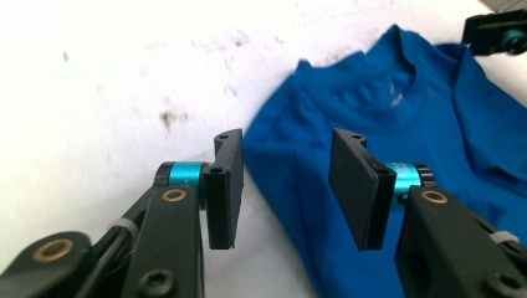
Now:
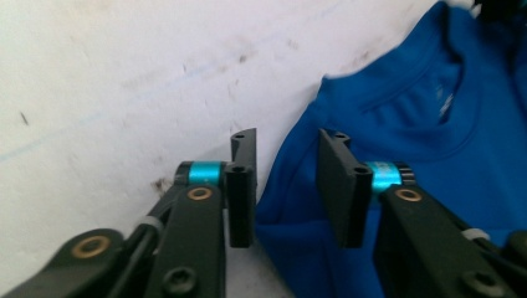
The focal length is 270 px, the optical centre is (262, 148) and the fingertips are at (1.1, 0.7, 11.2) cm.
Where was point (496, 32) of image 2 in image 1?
[441, 56]
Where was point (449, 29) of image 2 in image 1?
[402, 48]
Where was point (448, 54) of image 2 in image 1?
[402, 65]
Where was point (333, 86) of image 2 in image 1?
[309, 73]
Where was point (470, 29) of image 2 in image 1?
[420, 50]
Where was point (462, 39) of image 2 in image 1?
[413, 56]
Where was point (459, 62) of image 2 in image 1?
[411, 72]
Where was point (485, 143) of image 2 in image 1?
[424, 130]
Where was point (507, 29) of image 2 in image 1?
[451, 55]
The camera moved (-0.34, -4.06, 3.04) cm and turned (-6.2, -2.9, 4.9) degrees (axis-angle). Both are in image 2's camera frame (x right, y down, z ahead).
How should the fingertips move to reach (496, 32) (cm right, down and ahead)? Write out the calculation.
Match in image 1: (441, 56)
Lens distortion: small
Corrected for the turn = (441, 56) rotated by (6.2, 2.9, -4.9) degrees = (460, 1)
Disparity in x = 460 − 496 = -36 px
Pixels from centre = 460 − 262 = 198 px
Depth = (focal length × move right − pixels from centre × move ahead) / disparity = (270 × (-0.34) − 198 × 3.04) / (-36) = (-91.8 − 601.92) / (-36) = -693.72 / (-36) = 19.3 cm
Right of the camera ≈ 16.9 cm
Down from the camera ≈ -8.3 cm
Offset = (right, down, depth) − fingertips = (16.9, -8.3, 19.3) − (1.1, 0.7, 11.2) = (15.8, -9.0, 8.1) cm
Between the fingers? no
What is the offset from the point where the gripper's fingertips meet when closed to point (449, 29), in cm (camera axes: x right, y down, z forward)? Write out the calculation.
Match in image 1: (402, 48)
Lens distortion: small
Corrected for the turn = (402, 48) rotated by (6.2, 2.9, -4.9) degrees = (416, -4)
Disparity in x = 416 − 449 = -33 px
Pixels from centre = 416 − 262 = 154 px
Depth = (focal length × move right − pixels from centre × move ahead) / disparity = (270 × (-0.34) − 154 × 3.04) / (-33) = (-91.8 − 468.16) / (-33) = -559.96 / (-33) = 17.0 cm
Right of the camera ≈ 11.9 cm
Down from the camera ≈ -7.6 cm
Offset = (right, down, depth) − fingertips = (11.9, -7.6, 17.0) − (1.1, 0.7, 11.2) = (10.8, -8.3, 5.8) cm
Between the fingers? no
